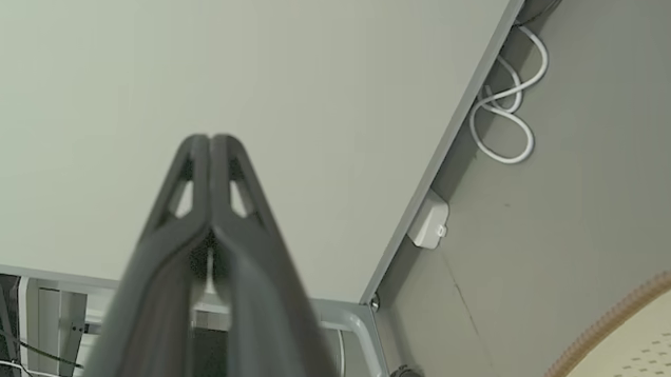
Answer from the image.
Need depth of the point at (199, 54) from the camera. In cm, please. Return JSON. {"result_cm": 71.6}
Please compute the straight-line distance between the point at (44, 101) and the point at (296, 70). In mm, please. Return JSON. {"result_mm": 390}
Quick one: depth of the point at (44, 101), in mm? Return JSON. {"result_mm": 708}
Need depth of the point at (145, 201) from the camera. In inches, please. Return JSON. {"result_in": 34.0}
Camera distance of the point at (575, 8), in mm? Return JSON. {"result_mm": 771}
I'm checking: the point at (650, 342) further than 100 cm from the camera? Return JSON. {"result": false}
